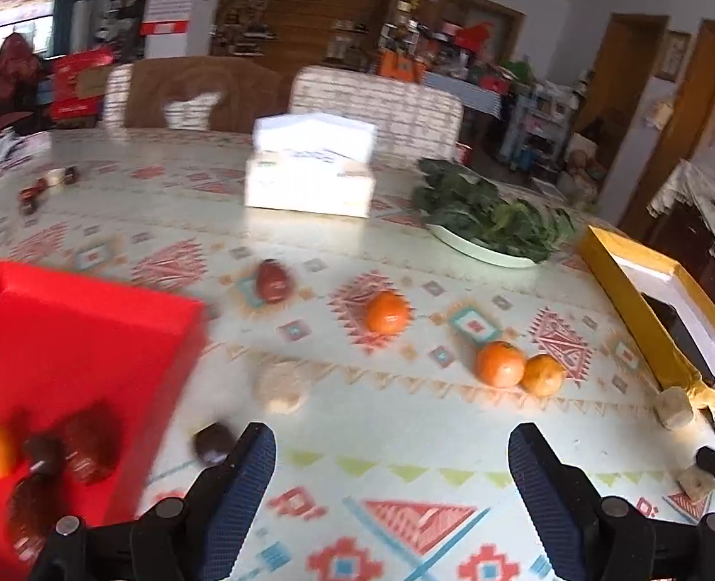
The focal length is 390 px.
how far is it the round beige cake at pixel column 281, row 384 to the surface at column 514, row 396 About 17.4 centimetres.
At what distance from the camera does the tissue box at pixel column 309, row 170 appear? About 40.8 centimetres.
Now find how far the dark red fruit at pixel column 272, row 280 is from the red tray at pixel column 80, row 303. About 16.1 centimetres.
